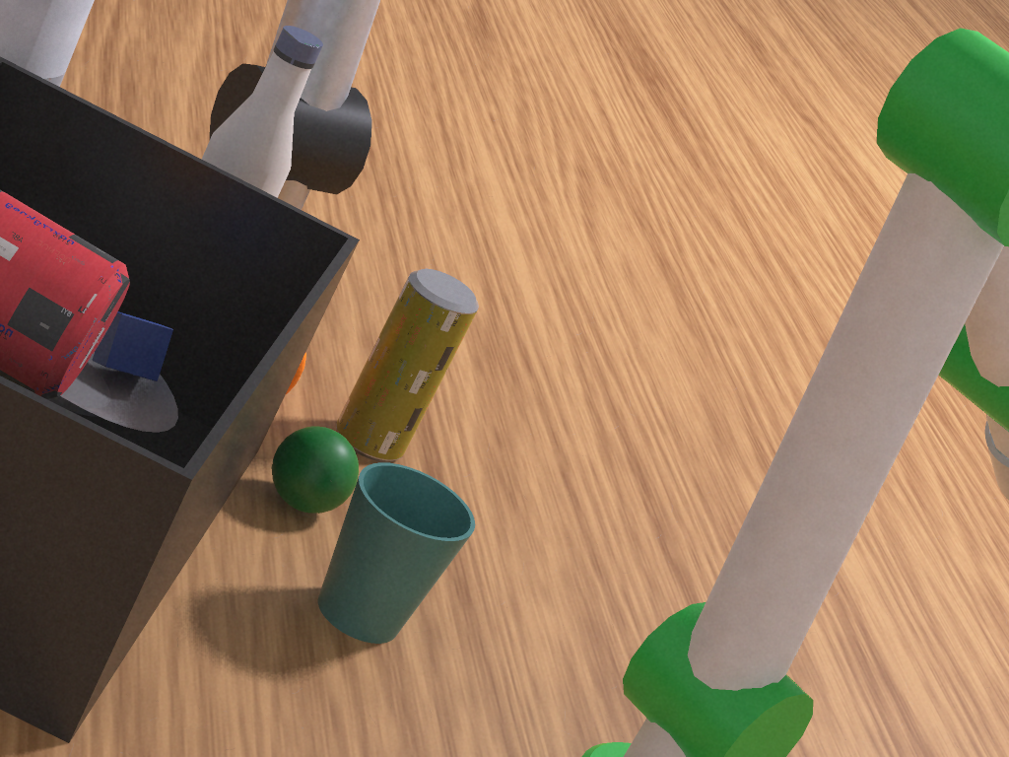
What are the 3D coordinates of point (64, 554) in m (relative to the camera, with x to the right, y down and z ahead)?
(-0.217, 0.087, 1.063)

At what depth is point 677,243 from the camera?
7.280ft

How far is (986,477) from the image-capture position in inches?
80.38

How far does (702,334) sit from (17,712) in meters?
1.043

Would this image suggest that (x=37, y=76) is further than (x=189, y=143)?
No

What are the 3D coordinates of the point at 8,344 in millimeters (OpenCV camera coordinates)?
(-257, -18, 1116)

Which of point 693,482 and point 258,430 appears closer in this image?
point 258,430

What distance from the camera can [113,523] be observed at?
3.454ft

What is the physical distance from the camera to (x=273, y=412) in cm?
140.4

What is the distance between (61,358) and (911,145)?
0.445 m

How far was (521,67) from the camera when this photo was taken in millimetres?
2511

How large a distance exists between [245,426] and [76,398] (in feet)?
0.346

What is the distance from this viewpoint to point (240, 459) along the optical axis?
132.0 centimetres

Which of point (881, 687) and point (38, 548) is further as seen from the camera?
point (881, 687)

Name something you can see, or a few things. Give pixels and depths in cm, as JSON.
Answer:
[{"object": "ball", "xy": [314, 469], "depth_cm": 137.7}, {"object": "can", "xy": [407, 365], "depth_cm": 147.9}]

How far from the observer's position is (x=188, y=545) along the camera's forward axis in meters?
1.244

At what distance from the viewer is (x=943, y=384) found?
2217 mm

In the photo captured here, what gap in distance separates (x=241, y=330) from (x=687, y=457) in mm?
486
